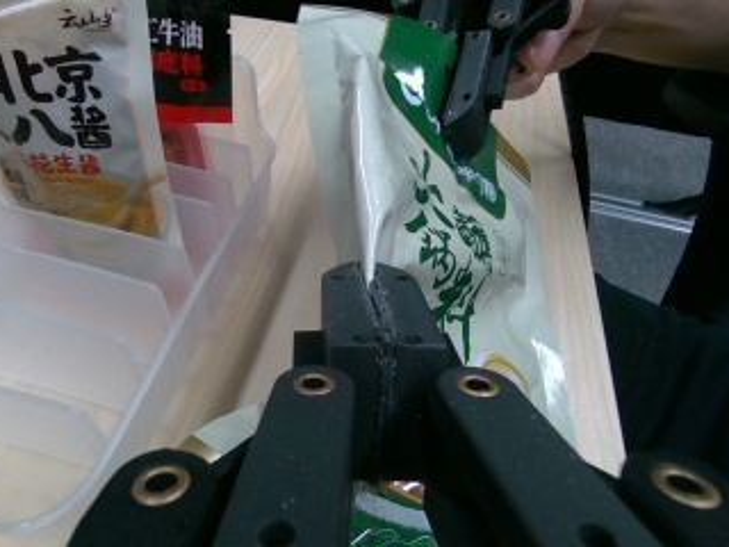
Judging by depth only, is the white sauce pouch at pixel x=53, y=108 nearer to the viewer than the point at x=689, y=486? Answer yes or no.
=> no
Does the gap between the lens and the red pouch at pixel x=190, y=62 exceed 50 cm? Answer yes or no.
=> no
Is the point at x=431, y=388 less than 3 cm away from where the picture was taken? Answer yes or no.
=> no
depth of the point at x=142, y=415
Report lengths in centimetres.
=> 17.9
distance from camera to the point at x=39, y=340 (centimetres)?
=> 19.6
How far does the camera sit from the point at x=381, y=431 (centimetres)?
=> 8.0
